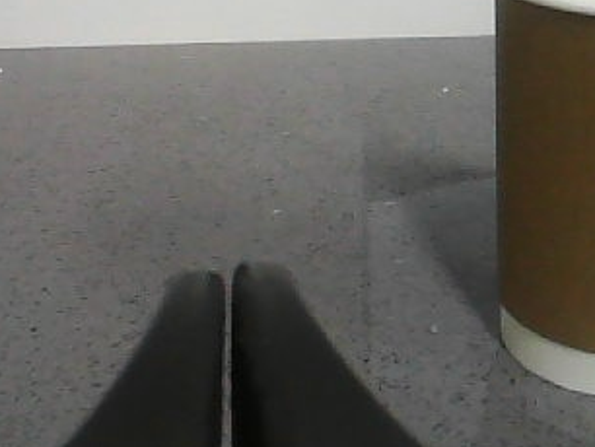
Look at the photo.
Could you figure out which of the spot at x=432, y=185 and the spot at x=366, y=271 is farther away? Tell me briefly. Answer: The spot at x=432, y=185, by depth.
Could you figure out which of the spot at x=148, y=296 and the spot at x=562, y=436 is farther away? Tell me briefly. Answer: The spot at x=148, y=296, by depth.
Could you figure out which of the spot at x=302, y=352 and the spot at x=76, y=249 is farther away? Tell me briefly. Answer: The spot at x=76, y=249, by depth.
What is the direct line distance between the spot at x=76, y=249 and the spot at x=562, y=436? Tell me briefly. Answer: That's roughly 7.8in.
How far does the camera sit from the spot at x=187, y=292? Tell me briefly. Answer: Maybe 4.3in.
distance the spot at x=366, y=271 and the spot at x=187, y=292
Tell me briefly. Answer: About 11.2in, straight-line.
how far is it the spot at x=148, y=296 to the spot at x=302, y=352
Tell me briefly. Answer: My estimate is 10.9in.
